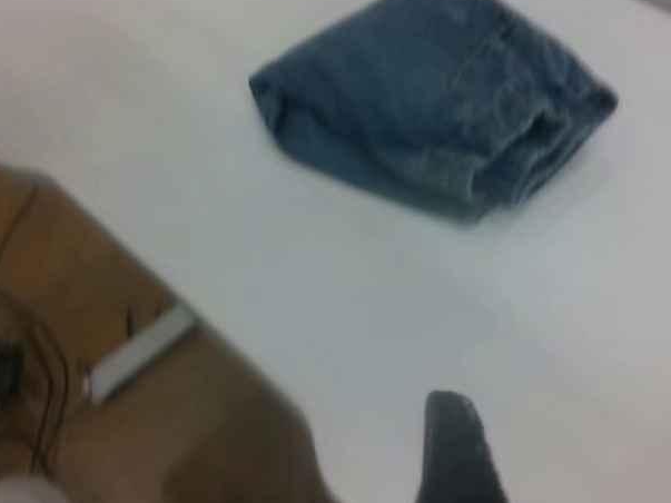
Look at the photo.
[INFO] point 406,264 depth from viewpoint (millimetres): 517
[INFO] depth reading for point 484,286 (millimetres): 506
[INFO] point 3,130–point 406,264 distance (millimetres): 377
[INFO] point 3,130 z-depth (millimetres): 603
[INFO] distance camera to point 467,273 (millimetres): 513
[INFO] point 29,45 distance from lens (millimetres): 670
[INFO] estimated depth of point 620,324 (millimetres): 491
